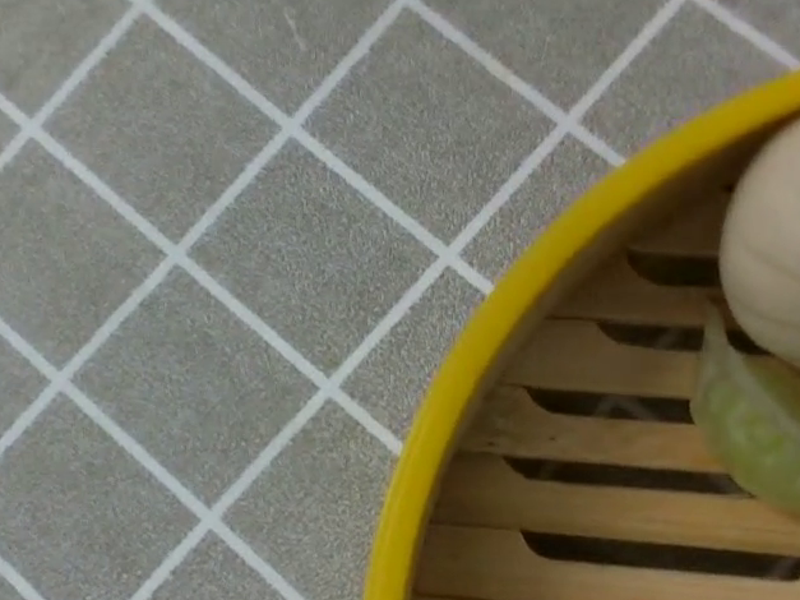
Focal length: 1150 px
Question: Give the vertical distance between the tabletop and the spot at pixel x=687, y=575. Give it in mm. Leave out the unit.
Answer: 23

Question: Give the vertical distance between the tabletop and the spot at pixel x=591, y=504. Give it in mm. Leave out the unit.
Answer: 23

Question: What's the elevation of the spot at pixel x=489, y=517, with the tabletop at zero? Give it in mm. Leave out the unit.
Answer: 25

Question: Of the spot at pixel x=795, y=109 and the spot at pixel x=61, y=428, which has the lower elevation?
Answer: spot at pixel x=61, y=428

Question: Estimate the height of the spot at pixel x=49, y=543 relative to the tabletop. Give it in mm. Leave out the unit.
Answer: 0

